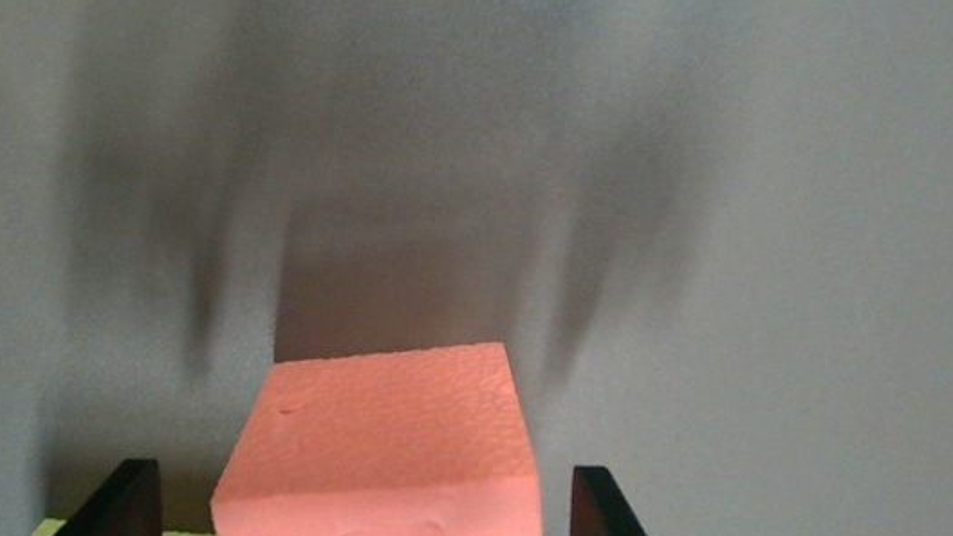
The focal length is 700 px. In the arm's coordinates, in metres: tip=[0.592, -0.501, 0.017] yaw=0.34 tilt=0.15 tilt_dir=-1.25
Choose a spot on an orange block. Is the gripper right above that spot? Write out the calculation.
Orange block: pixel (379, 500)
Spot straight below the gripper: (367, 501)
Offset right in the image ≈ 0.006 m
Offset up in the image ≈ 0.028 m
Image right, in the arm's axes = (cos(yaw), sin(yaw)) = (cos(0.34), sin(0.34)) = (0.943, 0.333)
Image up, in the arm's axes = (-sin(yaw), cos(yaw)) = (-0.333, 0.943)
Move = offset right × image right + offset up × image up = 0.006 × (0.943, 0.333) + 0.028 × (-0.333, 0.943) = (-0.004, 0.028) m
New position = tip + move = (0.592, -0.501) + (-0.004, 0.028) = (0.588, -0.473) m
Distance to move = √((-0.004)² + 0.028²) = 0.028 m
Lined up (within 0.02 m)? 0.028 ≥ 0.02, so no
